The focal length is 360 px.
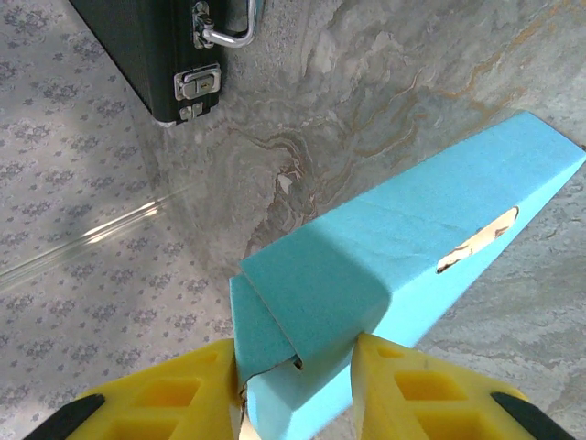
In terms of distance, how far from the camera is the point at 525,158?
12.6 cm

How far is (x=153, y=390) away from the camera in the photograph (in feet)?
0.231

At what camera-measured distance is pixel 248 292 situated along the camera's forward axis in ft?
0.300

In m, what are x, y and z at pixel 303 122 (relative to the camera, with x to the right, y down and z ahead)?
(0.007, -0.071, 0.258)

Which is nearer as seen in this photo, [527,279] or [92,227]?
[527,279]

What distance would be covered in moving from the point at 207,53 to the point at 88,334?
69.9 centimetres

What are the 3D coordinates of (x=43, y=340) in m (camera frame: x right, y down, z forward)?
(-0.515, 0.246, 0.726)

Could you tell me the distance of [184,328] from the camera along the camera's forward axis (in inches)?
30.82

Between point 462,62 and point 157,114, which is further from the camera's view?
point 157,114

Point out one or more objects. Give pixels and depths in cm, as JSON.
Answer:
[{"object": "box", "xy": [394, 247], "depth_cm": 10.0}, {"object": "case", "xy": [156, 46], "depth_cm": 24.9}, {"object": "white oval cut-out", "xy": [476, 240], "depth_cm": 11.1}]

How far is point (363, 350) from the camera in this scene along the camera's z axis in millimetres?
81

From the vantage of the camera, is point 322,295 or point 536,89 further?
point 536,89

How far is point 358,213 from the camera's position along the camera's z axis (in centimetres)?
10.9

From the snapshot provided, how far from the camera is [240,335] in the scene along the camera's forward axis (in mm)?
84

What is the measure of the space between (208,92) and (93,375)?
0.667 metres

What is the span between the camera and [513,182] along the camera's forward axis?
0.119 m

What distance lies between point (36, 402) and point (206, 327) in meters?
0.335

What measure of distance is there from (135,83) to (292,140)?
15.7 cm
